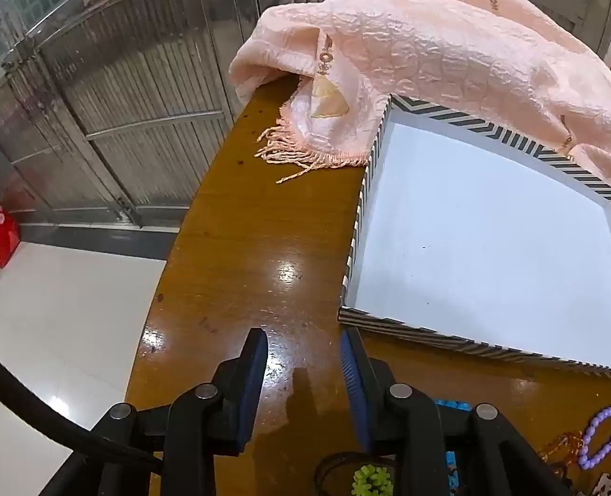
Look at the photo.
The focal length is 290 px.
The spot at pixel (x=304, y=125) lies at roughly 273 mm from the camera.
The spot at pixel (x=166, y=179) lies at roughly 988 mm from the camera.
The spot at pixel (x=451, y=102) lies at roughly 278 mm from the camera.
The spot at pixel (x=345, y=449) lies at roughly 145 mm from the camera.
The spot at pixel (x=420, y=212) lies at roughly 223 mm from the camera.
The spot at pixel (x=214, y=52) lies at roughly 544 mm from the camera.
